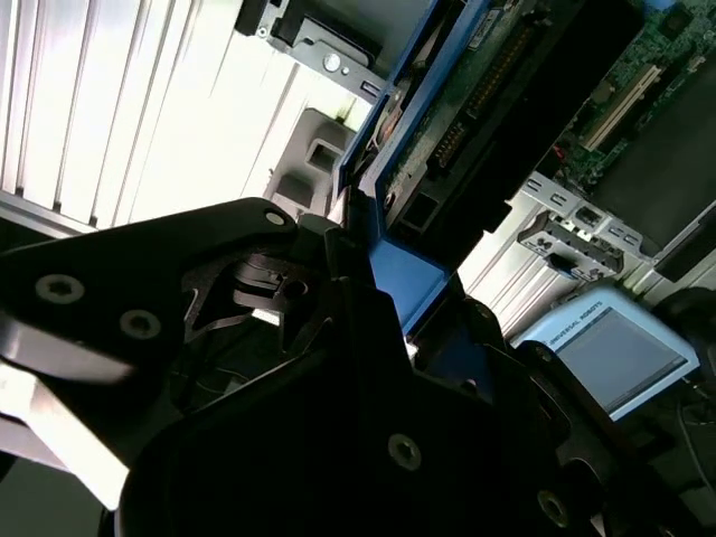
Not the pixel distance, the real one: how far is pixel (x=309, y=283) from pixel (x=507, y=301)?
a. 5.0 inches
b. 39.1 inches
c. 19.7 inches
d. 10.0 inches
c. 19.7 inches
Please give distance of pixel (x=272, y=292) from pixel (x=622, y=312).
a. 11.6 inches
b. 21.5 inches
b. 21.5 inches
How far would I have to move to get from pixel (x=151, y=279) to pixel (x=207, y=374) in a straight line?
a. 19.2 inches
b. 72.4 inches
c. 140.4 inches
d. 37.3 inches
b. 72.4 inches
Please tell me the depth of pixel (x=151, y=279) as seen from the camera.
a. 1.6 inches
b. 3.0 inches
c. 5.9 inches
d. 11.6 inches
b. 3.0 inches
